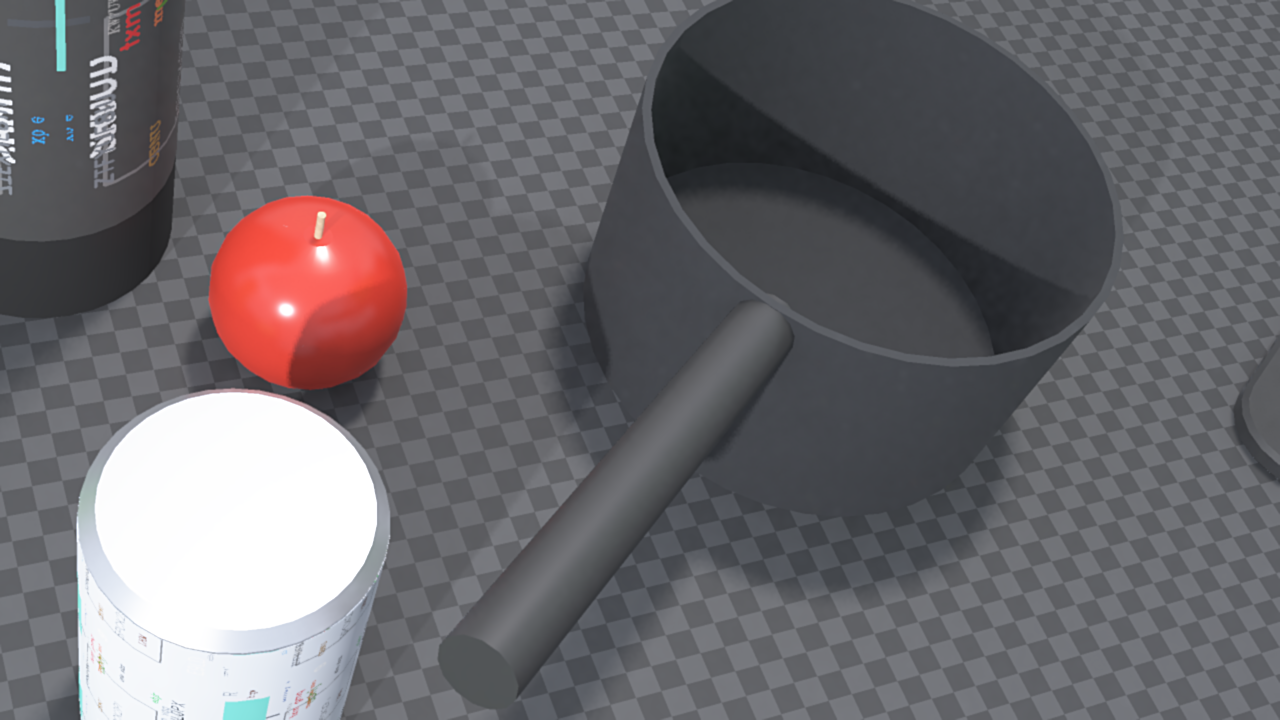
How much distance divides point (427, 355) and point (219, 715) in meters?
0.19

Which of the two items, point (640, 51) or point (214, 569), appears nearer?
point (214, 569)

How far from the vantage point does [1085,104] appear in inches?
29.72

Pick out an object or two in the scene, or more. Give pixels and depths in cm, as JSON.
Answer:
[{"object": "can", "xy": [226, 562], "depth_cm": 39.3}]

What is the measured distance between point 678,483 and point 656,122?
0.651 ft

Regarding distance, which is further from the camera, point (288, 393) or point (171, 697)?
point (288, 393)

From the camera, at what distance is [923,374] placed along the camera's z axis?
51.2cm

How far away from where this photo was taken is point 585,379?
0.59 m

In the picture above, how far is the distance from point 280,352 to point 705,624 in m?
0.16

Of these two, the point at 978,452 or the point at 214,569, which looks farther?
the point at 978,452

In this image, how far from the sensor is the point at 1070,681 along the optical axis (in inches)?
22.40

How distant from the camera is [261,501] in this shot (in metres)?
0.41

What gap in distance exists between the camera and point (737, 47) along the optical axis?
0.61 meters

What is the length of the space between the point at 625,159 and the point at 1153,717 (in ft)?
0.86

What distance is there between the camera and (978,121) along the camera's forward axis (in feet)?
2.06

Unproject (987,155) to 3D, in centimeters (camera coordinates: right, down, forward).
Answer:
(13.2, -7.7, 63.2)

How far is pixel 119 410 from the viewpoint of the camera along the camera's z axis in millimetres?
536

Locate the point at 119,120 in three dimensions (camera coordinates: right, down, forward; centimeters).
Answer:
(-15.3, -7.1, 49.2)
